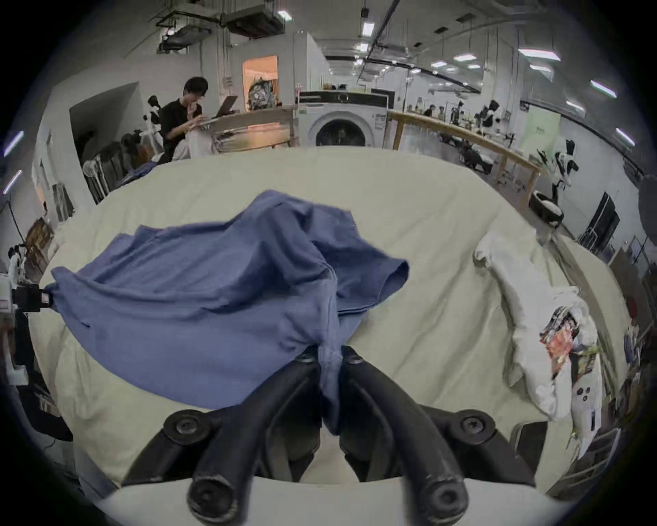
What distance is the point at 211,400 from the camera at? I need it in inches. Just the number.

4.7

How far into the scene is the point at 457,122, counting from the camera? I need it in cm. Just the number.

401.7

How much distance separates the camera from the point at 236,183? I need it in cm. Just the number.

47.6

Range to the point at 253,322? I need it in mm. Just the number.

170

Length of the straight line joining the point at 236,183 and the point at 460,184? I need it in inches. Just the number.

28.2

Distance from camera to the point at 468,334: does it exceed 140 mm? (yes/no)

yes

